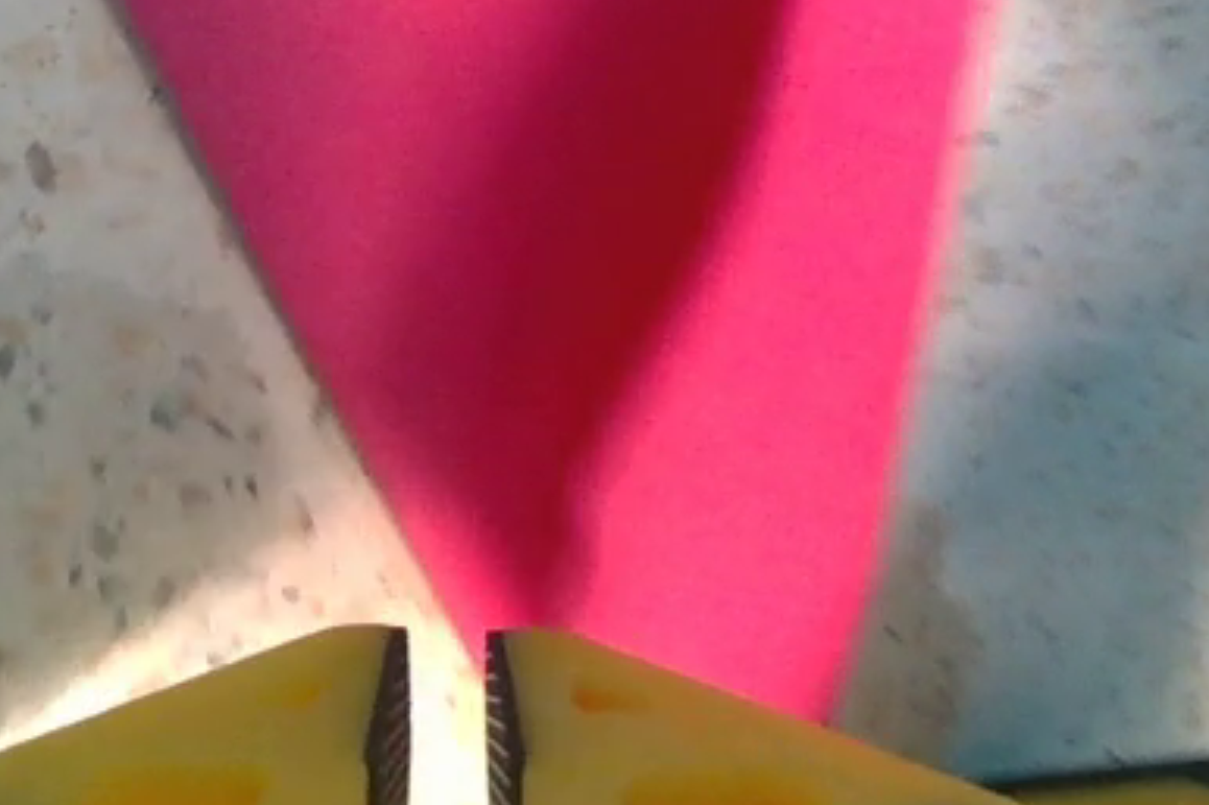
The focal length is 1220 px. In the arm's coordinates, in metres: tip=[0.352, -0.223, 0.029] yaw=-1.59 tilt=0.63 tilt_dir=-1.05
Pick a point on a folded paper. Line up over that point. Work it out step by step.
Folded paper: pixel (637, 114)
Going straight down, the gripper lands at: (336, 588)
Gap right in the image ≈ 0.026 m
Gap up in the image ≈ 0.043 m
Image right, in the arm's axes = (cos(yaw), sin(yaw)) = (cos(-1.59), sin(-1.59)) = (-0.019, -1.000)
Image up, in the arm's axes = (-sin(yaw), cos(yaw)) = (1.000, -0.019)
Move = gap right × image right + gap up × image up = 0.026 × (-0.019, -1.000) + 0.043 × (1.000, -0.019) = (0.043, -0.027) m
New position = tip + move = (0.352, -0.223) + (0.043, -0.027) = (0.395, -0.250) m
Length of the move = √(0.043² + (-0.027)²) = 0.051 m
Lined up before the move (within 0.02 m)? 0.051 ≥ 0.02, so no
